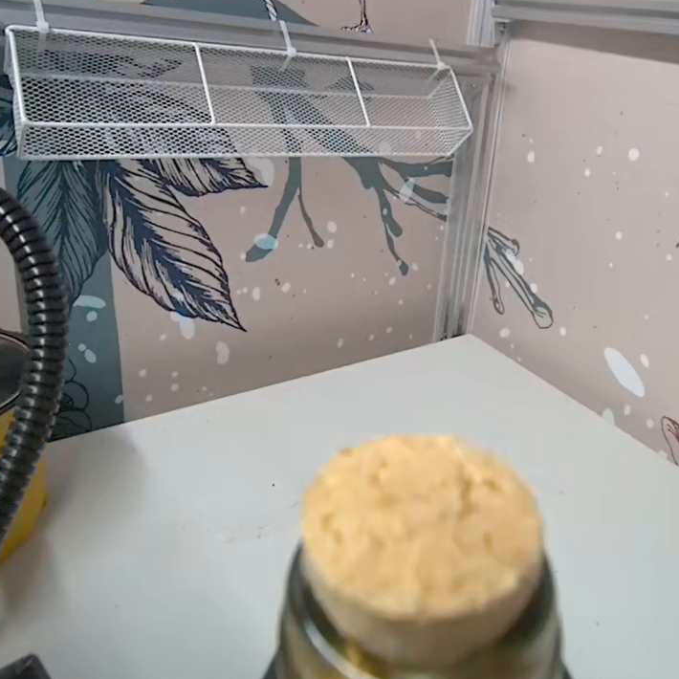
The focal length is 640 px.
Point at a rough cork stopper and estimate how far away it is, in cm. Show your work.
Position in the image: (417, 523)
Opposite edges: (304, 550), (542, 550)
Span in the image = 542 - 304 = 238 px
True span ≈ 2.3 cm
Distance = focal length × true span / span in the image = 640 × 2.3 / 238 = 6.2 cm
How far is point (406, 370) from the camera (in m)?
0.80
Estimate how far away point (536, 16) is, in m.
0.75
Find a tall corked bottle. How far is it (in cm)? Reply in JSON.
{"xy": [417, 667], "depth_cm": 5.9}
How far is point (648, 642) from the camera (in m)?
0.47
